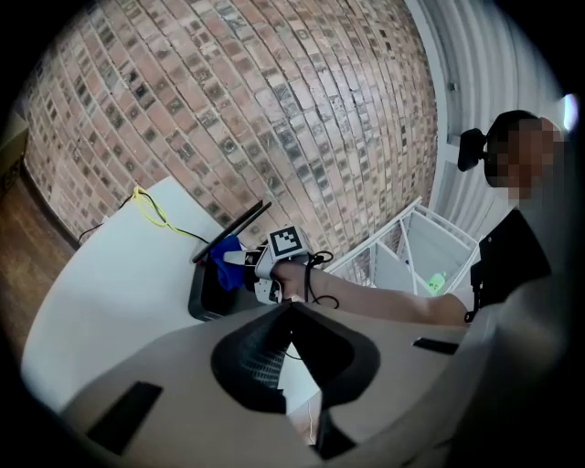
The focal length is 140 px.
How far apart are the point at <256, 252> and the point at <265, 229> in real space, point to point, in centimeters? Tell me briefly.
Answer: The distance separating the point at <256, 252> and the point at <265, 229> is roughly 36.2 centimeters.
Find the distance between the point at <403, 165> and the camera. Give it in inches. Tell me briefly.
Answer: The range from the camera to the point at <403, 165> is 28.4 inches.
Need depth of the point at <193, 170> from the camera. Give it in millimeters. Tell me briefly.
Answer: The point at <193, 170> sits 390 millimeters from the camera.
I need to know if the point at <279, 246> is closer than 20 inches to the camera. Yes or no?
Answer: Yes.
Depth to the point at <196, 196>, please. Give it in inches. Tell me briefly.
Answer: The point at <196, 196> has a depth from the camera of 17.3 inches.
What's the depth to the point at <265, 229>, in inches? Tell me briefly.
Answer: The range from the camera to the point at <265, 229> is 24.8 inches.
